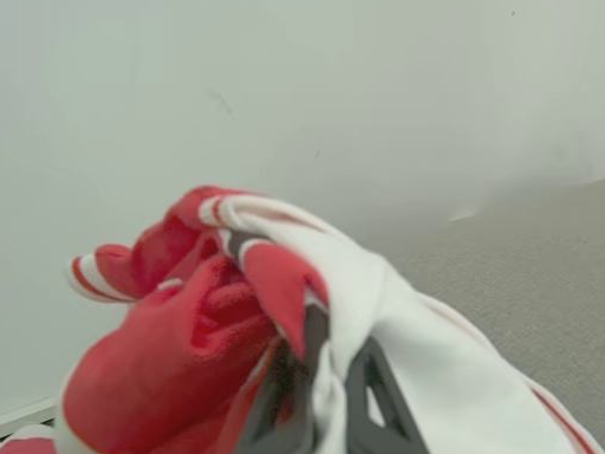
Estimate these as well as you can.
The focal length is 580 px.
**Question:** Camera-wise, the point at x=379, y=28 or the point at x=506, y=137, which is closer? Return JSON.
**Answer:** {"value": "point at x=379, y=28"}

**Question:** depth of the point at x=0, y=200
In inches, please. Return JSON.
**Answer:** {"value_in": 23.5}

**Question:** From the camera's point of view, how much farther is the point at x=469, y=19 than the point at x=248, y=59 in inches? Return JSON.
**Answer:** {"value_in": 8.6}

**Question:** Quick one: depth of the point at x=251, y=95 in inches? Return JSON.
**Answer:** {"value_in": 29.1}

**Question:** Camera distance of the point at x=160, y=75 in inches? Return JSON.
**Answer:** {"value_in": 25.8}

